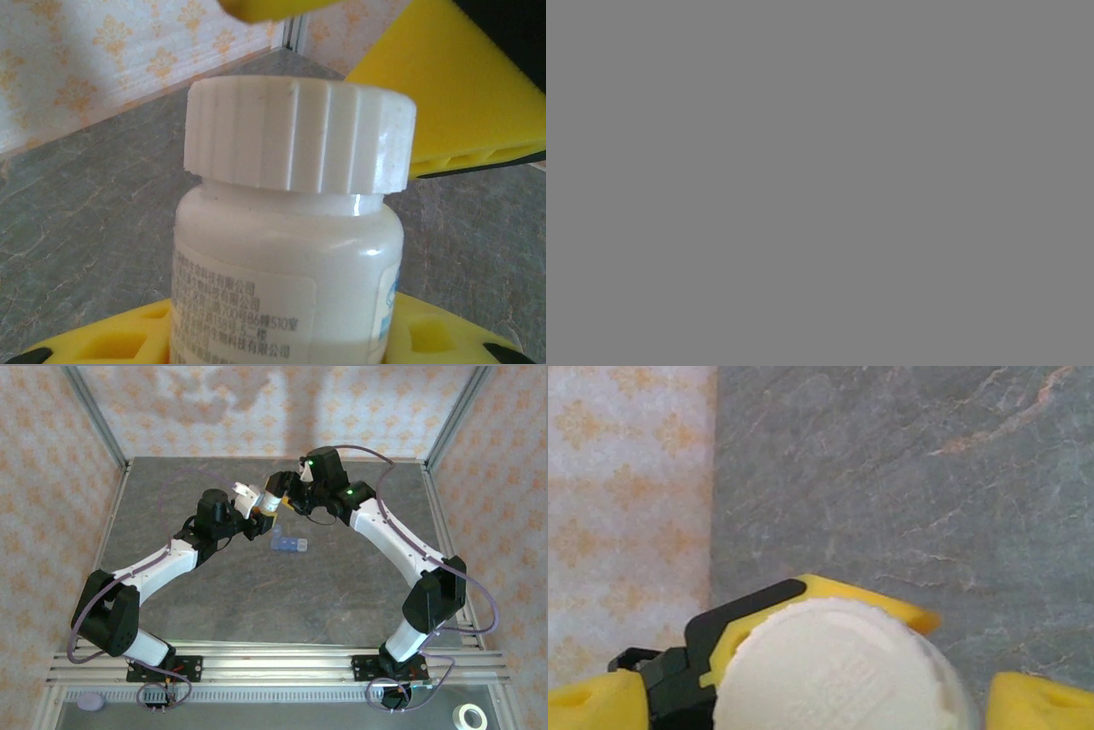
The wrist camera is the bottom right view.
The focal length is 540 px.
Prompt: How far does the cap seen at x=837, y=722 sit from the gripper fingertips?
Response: 0.6cm

